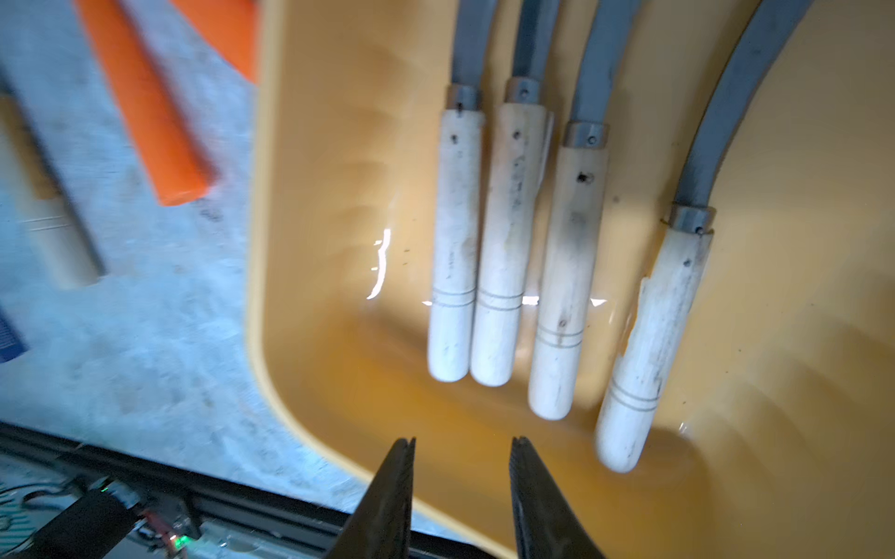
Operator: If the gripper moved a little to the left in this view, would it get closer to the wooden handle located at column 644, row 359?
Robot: no
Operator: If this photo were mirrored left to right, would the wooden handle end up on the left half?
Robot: yes
